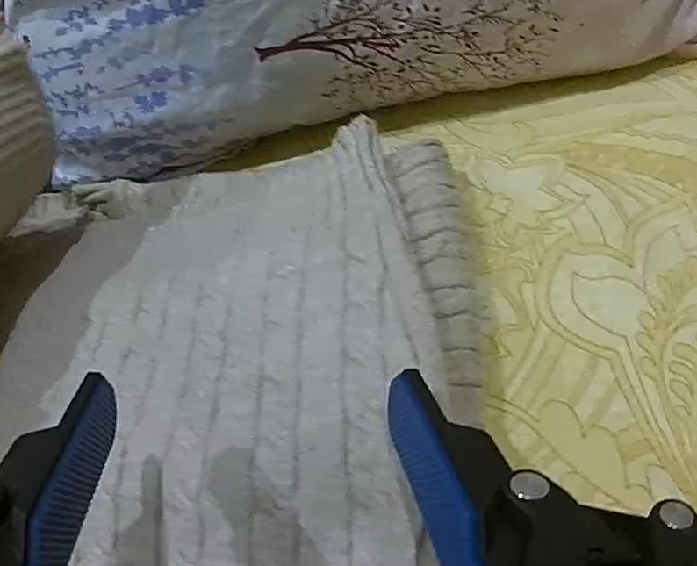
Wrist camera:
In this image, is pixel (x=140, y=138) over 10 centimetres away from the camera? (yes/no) yes
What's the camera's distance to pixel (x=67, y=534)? 7.6 centimetres
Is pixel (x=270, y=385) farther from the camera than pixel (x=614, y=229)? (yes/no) no
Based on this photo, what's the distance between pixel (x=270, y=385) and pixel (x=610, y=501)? 10.4 centimetres
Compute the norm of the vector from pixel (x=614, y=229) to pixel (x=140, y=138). 21.8 centimetres
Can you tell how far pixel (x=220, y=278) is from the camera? 19.2 centimetres
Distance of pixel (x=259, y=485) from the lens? 13.0 centimetres
